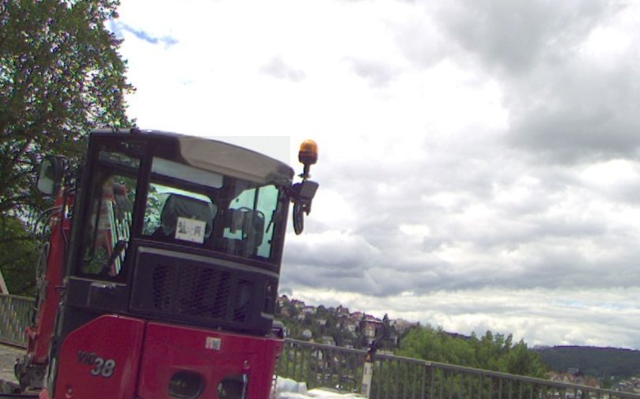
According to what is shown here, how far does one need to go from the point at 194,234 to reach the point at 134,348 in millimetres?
714

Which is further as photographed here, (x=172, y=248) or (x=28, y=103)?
(x=28, y=103)

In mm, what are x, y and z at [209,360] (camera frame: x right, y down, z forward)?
(-644, 891, 4422)

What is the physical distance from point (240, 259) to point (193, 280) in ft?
0.99

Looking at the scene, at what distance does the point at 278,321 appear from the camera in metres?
4.97

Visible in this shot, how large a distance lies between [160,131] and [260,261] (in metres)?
0.92

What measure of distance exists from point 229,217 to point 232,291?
1.19 metres

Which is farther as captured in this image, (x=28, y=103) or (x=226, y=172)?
(x=28, y=103)

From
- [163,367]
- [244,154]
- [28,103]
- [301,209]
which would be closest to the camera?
[163,367]

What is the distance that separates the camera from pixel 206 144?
4.52 meters

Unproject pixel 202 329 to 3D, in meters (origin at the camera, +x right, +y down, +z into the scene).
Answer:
(-0.68, 0.73, 4.50)

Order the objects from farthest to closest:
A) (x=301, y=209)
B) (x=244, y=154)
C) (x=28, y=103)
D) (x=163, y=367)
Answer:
(x=28, y=103)
(x=301, y=209)
(x=244, y=154)
(x=163, y=367)

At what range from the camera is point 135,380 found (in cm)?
432

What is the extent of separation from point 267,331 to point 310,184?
35.9 inches

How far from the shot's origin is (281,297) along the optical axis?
4.74 m

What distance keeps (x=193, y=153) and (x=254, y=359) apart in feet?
3.97

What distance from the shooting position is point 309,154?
16.4 feet

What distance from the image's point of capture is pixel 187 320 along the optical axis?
438 cm

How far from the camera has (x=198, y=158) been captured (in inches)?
179

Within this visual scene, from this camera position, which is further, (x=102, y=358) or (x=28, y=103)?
(x=28, y=103)

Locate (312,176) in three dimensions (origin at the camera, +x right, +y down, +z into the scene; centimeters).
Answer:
(-6, -13, 509)

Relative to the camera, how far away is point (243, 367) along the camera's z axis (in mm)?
4529

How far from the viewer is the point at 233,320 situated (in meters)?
4.51
